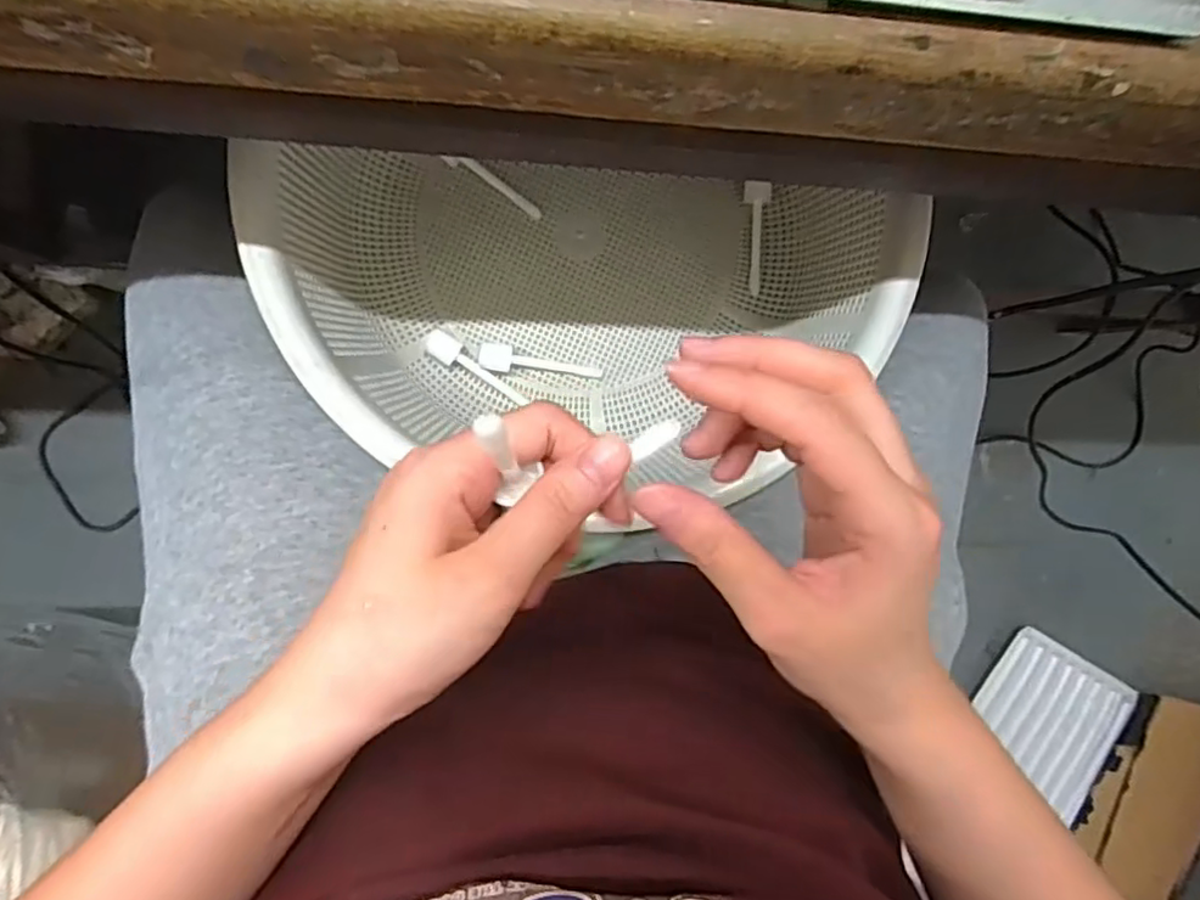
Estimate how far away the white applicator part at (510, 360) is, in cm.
48.9
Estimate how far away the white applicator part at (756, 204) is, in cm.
50.5
